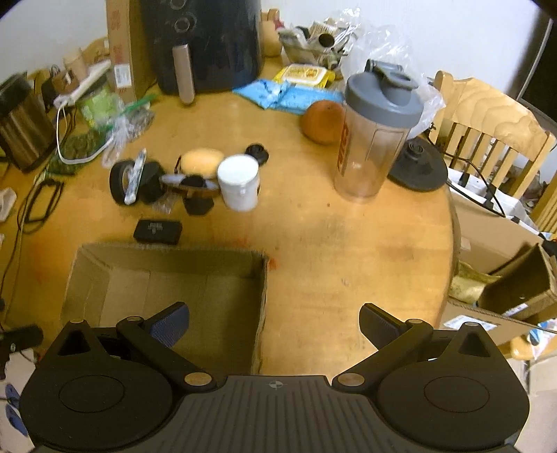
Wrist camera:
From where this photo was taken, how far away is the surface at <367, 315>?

120 mm.

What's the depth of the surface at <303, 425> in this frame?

42 mm.

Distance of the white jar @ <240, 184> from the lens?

313 mm.

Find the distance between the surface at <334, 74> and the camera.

487 mm.

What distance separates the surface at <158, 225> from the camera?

336 mm.

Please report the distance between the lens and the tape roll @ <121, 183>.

320 mm.

